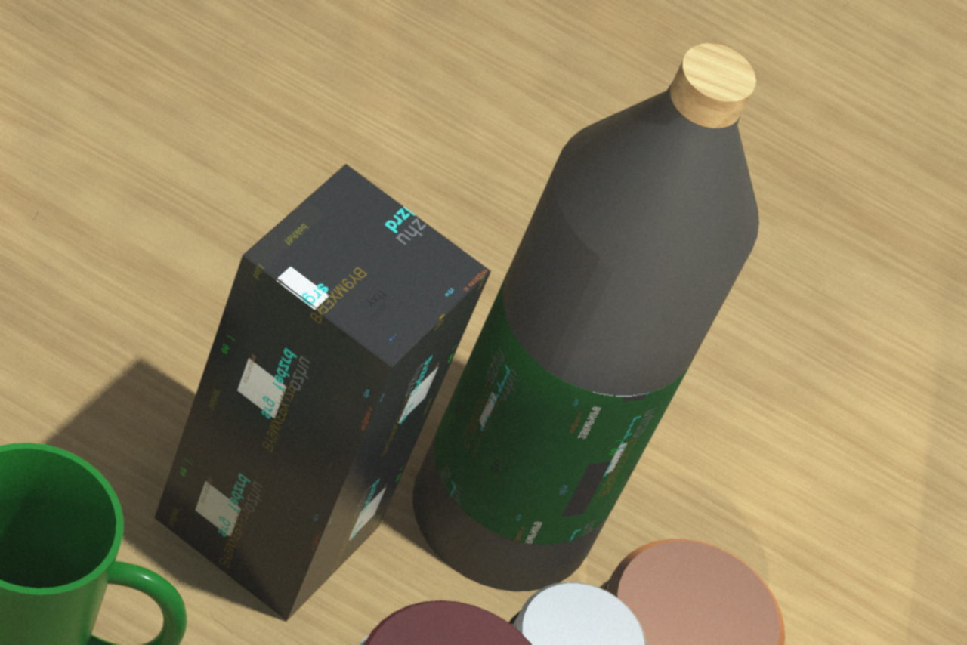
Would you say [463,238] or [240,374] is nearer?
[240,374]

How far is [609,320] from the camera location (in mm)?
1252

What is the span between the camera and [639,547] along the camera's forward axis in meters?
1.401

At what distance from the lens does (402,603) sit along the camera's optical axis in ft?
4.548

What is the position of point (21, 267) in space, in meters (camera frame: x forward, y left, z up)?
(1.443, 0.217, 0.026)

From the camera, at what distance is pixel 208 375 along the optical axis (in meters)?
1.291

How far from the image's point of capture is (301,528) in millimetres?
1316

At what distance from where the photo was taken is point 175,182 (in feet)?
4.921

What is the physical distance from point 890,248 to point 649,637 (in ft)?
1.070

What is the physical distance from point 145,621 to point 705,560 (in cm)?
25.7

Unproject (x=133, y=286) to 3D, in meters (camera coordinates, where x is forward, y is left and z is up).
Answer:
(1.454, 0.166, 0.017)

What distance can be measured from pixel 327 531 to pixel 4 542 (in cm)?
13.8

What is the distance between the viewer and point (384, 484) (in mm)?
1356

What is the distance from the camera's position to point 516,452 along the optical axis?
4.366 ft

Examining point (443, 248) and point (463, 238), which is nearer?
point (443, 248)

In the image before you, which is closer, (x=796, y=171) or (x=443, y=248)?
(x=443, y=248)

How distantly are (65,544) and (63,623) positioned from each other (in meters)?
0.066

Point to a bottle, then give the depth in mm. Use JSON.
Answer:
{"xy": [592, 330], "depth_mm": 1259}
